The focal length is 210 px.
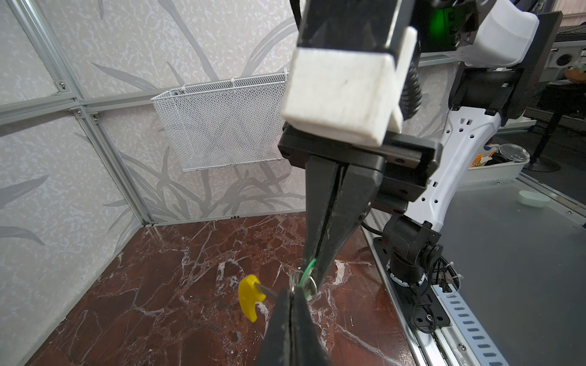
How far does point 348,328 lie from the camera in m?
0.38

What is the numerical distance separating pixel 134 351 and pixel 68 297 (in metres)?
0.27

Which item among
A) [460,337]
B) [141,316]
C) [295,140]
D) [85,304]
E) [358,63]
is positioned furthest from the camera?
[85,304]

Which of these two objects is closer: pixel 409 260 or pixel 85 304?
pixel 409 260

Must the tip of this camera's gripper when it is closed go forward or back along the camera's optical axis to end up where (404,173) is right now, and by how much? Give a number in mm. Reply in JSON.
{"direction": "forward", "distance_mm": 41}

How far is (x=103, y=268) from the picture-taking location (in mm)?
558

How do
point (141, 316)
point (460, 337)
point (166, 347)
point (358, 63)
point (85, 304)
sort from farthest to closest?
1. point (85, 304)
2. point (141, 316)
3. point (166, 347)
4. point (460, 337)
5. point (358, 63)

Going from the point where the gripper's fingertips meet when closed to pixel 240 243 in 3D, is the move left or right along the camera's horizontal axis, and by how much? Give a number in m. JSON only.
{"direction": "left", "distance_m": 0.145}

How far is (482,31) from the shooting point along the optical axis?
227 mm

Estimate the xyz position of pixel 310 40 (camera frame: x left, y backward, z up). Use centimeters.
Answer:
(-0.6, -6.2, 4.0)

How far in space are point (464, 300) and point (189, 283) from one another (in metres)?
0.58

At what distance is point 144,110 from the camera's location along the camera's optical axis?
22.96 inches

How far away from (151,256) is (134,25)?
0.55 meters

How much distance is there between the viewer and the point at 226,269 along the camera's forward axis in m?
0.51

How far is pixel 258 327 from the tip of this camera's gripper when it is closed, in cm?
37.2

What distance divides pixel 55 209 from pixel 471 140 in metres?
0.88

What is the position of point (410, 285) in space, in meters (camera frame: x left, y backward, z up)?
(-0.237, -0.412, -0.195)

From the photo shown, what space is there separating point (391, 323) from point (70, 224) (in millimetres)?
775

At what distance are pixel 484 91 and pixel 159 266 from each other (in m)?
0.77

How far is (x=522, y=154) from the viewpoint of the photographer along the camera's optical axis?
642mm

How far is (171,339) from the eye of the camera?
39.5 centimetres

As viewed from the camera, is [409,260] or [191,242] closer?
[409,260]

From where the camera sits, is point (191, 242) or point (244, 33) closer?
point (244, 33)

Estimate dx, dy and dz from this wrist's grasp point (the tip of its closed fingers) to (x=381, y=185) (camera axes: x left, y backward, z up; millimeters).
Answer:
(-67, -57, 48)

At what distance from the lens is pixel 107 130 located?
60.3 cm

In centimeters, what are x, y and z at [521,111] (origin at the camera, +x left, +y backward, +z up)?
(-34.7, -31.0, 10.1)

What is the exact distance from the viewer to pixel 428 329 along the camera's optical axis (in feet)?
1.17
